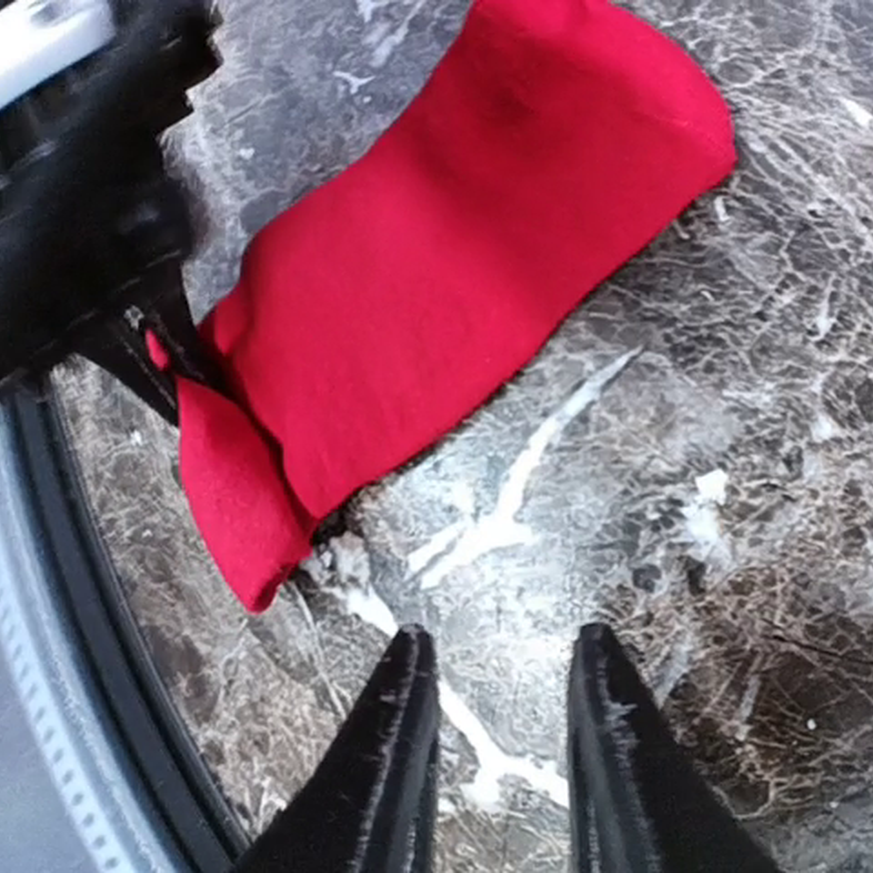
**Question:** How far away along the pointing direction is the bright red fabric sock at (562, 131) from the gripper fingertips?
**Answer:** 9.6 cm

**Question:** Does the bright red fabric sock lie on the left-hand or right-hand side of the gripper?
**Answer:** Right

